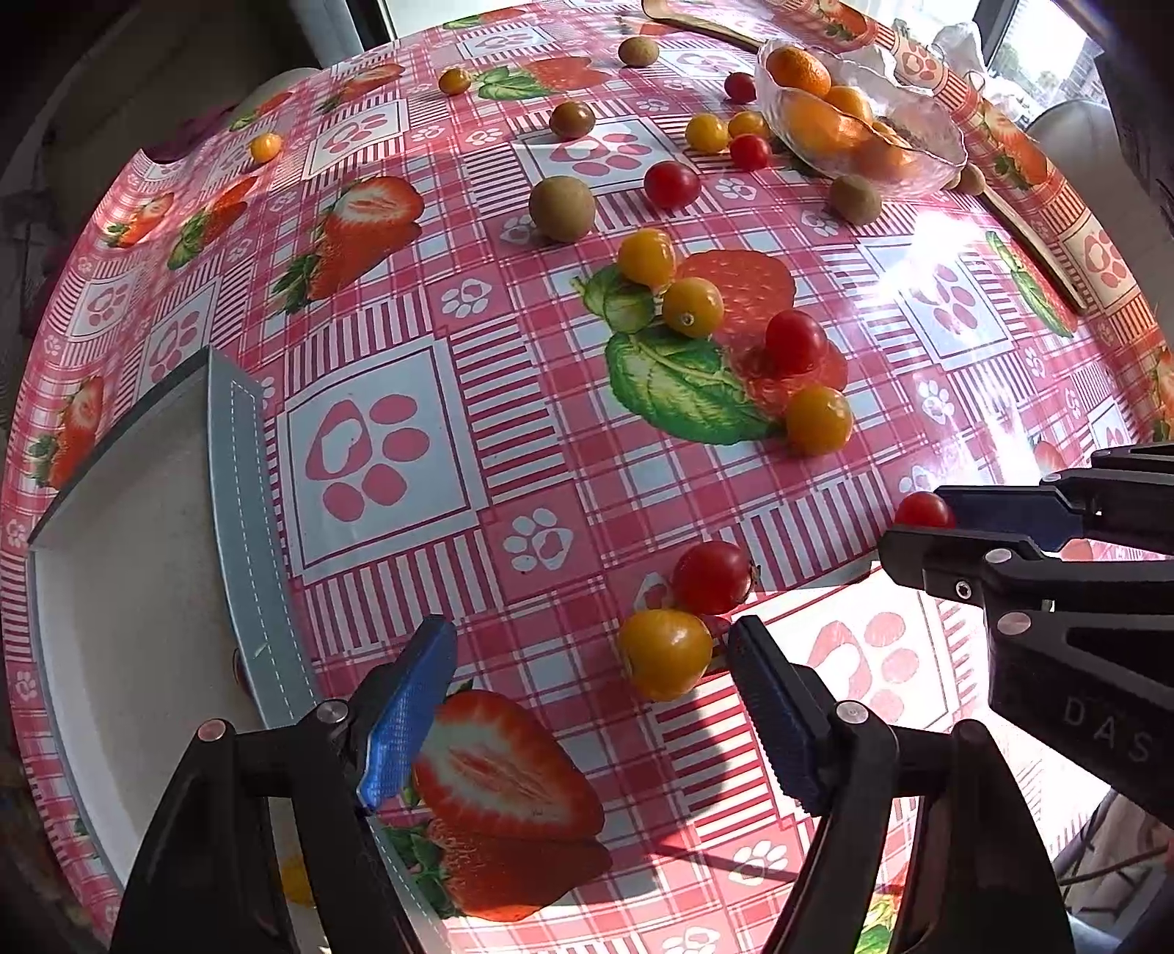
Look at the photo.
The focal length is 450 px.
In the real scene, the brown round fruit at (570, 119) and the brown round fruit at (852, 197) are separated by 5.4 inches, point to point.
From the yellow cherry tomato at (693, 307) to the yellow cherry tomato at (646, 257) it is 1.0 inches.
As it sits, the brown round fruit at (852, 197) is 0.9 inches tall.
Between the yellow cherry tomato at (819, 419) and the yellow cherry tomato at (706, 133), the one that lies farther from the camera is the yellow cherry tomato at (706, 133).
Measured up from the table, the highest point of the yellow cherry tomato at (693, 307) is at 0.7 inches.
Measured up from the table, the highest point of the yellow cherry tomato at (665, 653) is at 0.7 inches.
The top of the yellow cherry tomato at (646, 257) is 0.7 inches above the table.
